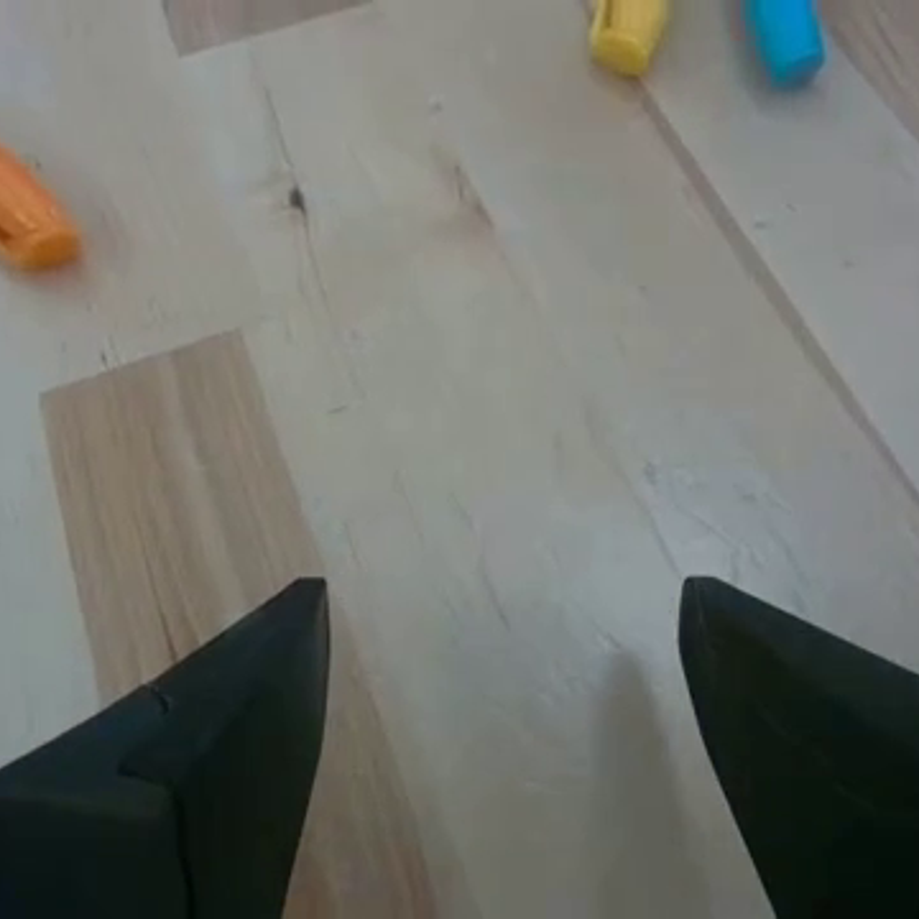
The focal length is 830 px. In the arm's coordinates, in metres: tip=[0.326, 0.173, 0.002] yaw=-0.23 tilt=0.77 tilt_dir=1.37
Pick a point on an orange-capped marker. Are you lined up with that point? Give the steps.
Orange-capped marker: at (6, 205)
Spot straight below the gripper: (500, 637)
Gap right in the image ≈ -0.090 m
Gap up in the image ≈ 0.079 m
Image right, in the arm's axes = (cos(yaw), sin(yaw)) = (cos(-0.23), sin(-0.23)) = (0.974, -0.228)
Image up, in the arm's axes = (-sin(yaw), cos(yaw)) = (0.228, 0.974)
Move = gap right * image right + gap up * image up = -0.090 * (0.974, -0.228) + 0.079 * (0.228, 0.974) = (-0.070, 0.097) m
Goal = tip + move = (0.326, 0.173) + (-0.070, 0.097) = (0.256, 0.270) m
Length of the move = sqrt((-0.070)^2 + 0.097^2) = 0.120 m
Lined up (within 0.02 m)? 0.120 >= 0.02, so no
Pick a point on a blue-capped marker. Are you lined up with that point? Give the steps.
Blue-capped marker: at (790, 72)
Spot straight below the gripper: (500, 637)
Gap right in the image ≈ 0.062 m
Gap up in the image ≈ 0.112 m
Image right, in the arm's axes = (cos(yaw), sin(yaw)) = (cos(-0.23), sin(-0.23)) = (0.974, -0.228)
Image up, in the arm's axes = (-sin(yaw), cos(yaw)) = (0.228, 0.974)
Move = gap right * image right + gap up * image up = 0.062 * (0.974, -0.228) + 0.112 * (0.228, 0.974) = (0.086, 0.095) m
Goal = tip + move = (0.326, 0.173) + (0.086, 0.095) = (0.412, 0.268) m
Length of the move = sqrt(0.086^2 + 0.095^2) = 0.128 m
Lined up (within 0.02 m)? 0.128 >= 0.02, so no
